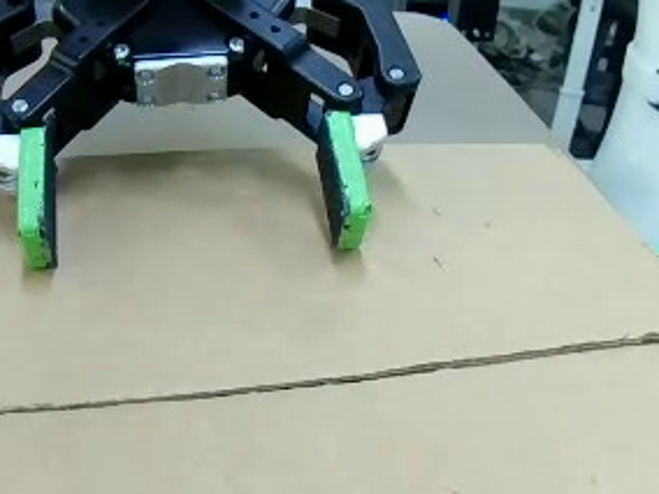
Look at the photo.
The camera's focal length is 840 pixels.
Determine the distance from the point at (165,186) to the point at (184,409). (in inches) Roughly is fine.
5 inches or so.

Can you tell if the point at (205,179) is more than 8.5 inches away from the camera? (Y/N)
Y

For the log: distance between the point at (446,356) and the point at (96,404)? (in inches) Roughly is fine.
Straight line: 4 inches.

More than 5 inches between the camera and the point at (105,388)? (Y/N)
Y

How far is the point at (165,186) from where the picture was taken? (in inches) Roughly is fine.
Estimated at 12 inches.

